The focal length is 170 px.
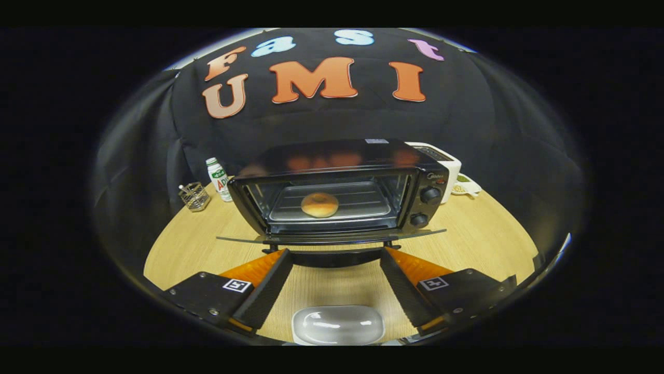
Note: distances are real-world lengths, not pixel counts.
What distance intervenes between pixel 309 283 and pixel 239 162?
911mm

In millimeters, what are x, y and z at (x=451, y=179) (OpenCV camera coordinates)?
(301, -42, 369)

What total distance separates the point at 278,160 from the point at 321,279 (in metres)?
0.27

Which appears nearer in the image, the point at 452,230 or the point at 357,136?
the point at 452,230

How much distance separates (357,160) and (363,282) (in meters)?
0.24

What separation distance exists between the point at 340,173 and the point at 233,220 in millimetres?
393

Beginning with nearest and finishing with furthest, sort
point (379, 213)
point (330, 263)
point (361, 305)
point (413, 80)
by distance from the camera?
point (330, 263) < point (361, 305) < point (379, 213) < point (413, 80)

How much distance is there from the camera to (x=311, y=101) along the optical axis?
66.3cm

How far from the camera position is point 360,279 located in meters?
0.26

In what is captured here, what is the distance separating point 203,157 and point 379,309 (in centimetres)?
124.4

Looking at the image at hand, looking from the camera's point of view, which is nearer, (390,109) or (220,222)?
(220,222)

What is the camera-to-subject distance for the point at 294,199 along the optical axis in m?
0.39

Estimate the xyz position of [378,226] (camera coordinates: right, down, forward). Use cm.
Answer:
(8.5, 7.3, 32.3)

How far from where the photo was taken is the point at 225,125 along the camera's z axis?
720mm

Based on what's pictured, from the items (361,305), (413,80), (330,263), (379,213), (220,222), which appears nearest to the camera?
(330,263)

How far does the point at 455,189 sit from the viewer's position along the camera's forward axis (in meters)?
0.48

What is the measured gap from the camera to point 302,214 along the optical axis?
33.2 cm

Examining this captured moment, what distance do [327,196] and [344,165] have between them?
0.343 feet

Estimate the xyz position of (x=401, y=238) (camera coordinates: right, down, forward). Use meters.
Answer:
(0.136, 0.105, 0.322)

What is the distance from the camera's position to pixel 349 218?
1.017 ft

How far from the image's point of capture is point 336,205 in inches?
12.71

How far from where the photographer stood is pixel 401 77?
0.55 m

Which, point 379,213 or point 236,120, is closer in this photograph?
point 379,213
